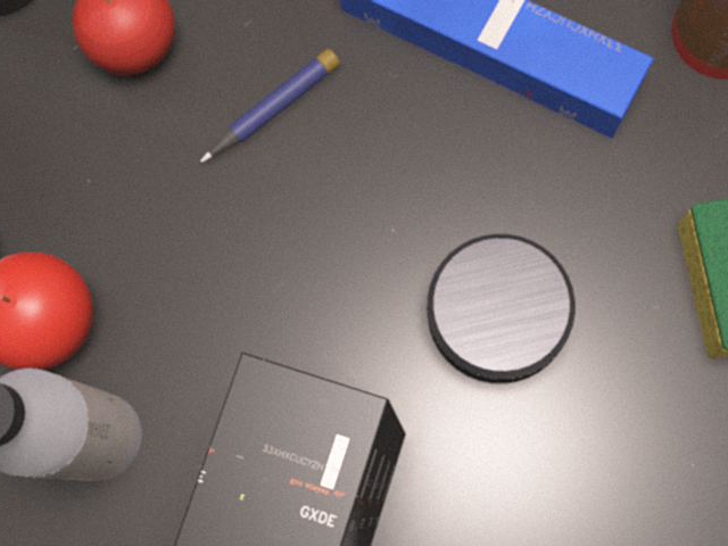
Q1. Please determine how far apart the marker @ [276, 101] and the can @ [501, 308] are.
A1. 19.5 cm

Q2. how far between the spot at pixel [612, 141] and the spot at pixel [513, 6]
A2. 10.4 cm

Q3. Let me know the depth of the spot at pixel [141, 58].
A3. 63.5 cm

Q4. Estimate the distance between the camera and the marker @ [276, 101].
A4. 64.6 cm

